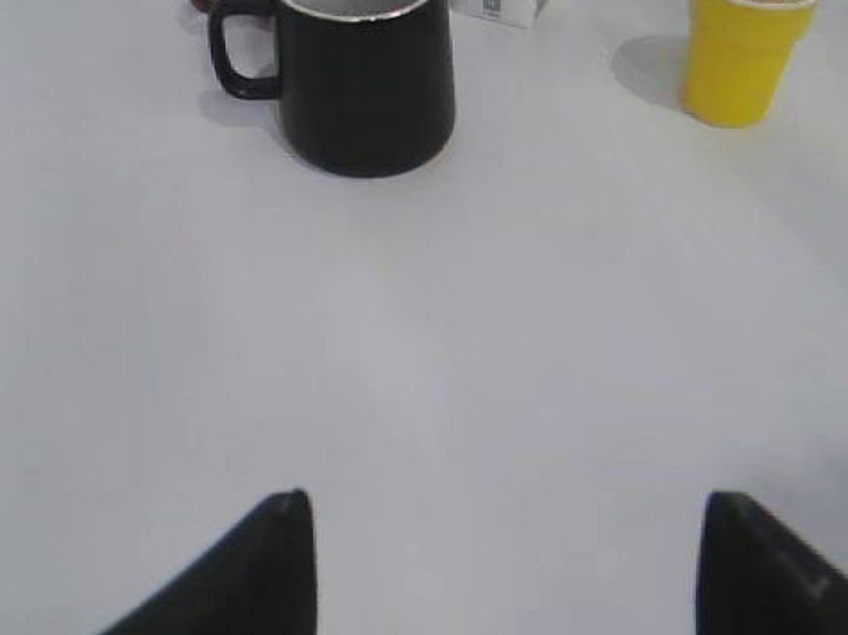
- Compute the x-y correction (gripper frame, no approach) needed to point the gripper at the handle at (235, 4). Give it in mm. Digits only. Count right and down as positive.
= -121, -61
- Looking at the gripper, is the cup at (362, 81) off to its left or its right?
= left
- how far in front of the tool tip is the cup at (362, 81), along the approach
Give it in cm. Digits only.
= 31.2
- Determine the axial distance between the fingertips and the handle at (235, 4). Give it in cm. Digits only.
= 33.9
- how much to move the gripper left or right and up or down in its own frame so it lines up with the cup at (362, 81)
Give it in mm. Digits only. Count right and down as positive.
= -60, -29
